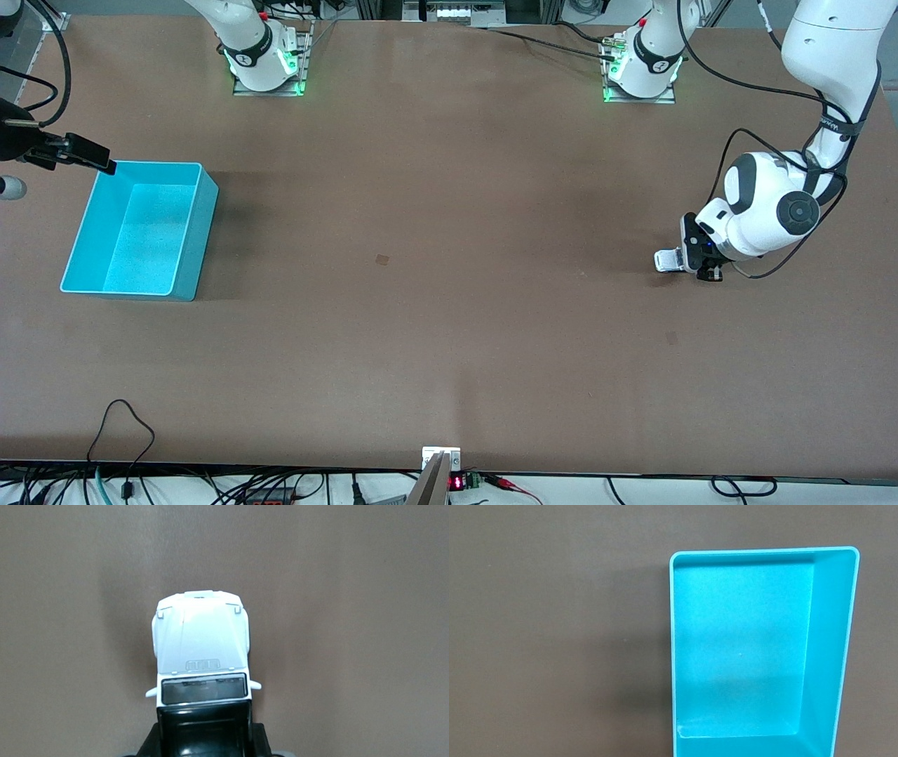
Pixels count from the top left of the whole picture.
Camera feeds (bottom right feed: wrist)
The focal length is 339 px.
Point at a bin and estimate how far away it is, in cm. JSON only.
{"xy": [836, 666], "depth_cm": 47.7}
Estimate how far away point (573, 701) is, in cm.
58.3
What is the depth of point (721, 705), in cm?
58.6
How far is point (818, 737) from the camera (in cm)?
53.6
